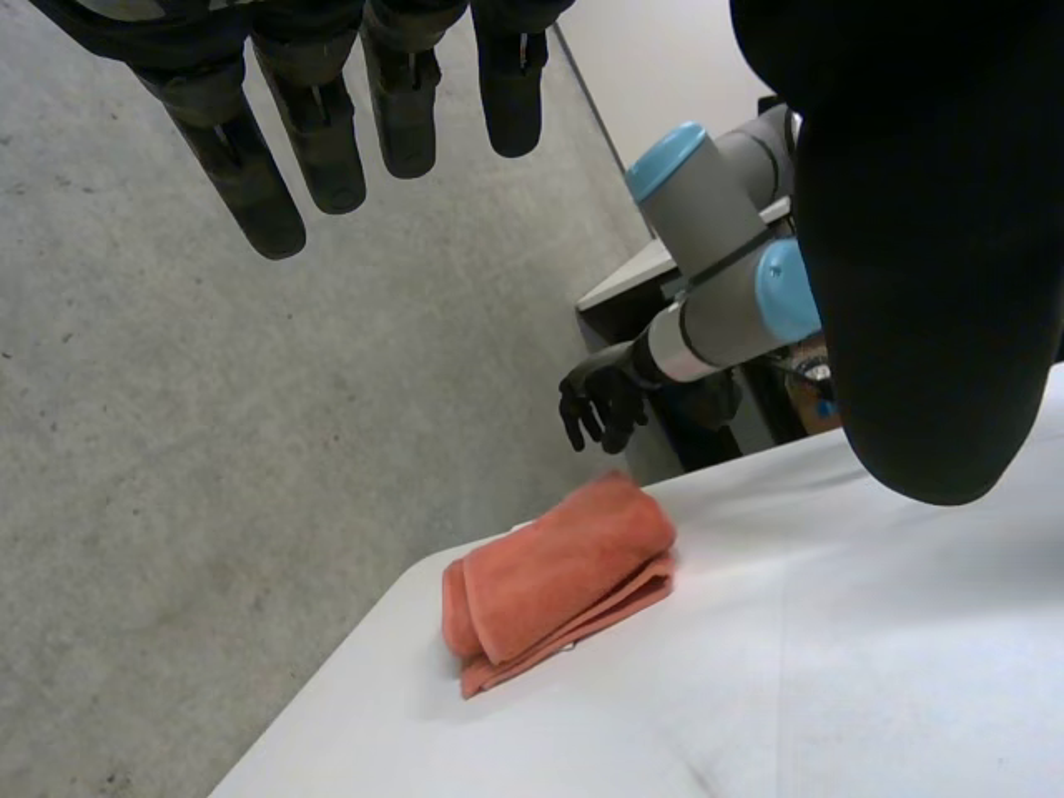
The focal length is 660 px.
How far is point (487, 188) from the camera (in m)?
1.559
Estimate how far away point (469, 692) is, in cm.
54.3
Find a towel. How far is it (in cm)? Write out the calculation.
Pixel: (559, 584)
Opposite edges: (445, 636), (668, 519)
Size in the image = √((668 - 445)² + (636 - 519)²) = 252 px
True size ≈ 22.3 cm
Distance from the camera = focal length · true size / size in the image = 660 · 22.3 / 252 = 58.4 cm
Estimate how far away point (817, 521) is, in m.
0.527
